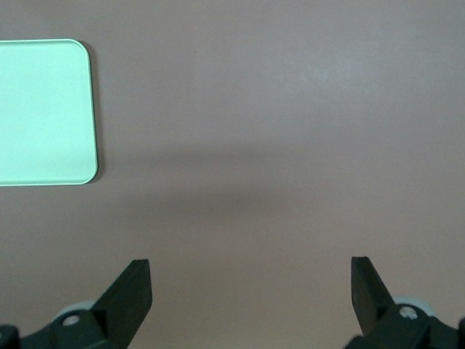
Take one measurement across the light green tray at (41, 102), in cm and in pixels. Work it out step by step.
True size ≈ 26.7 cm
Opposite edges: (43, 40), (43, 184)
Size in pixels = 184 − 40 = 144 px
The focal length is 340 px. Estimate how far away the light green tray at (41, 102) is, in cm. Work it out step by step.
Distance from the camera = focal length × true size ÷ size in pixels = 340 × 26.7 ÷ 144 = 63.0 cm
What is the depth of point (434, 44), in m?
0.61
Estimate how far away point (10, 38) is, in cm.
61.6
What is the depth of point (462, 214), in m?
0.64
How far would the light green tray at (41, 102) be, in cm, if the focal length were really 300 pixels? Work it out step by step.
Distance from the camera = focal length × true size ÷ size in pixels = 300 × 26.7 ÷ 144 = 55.6 cm
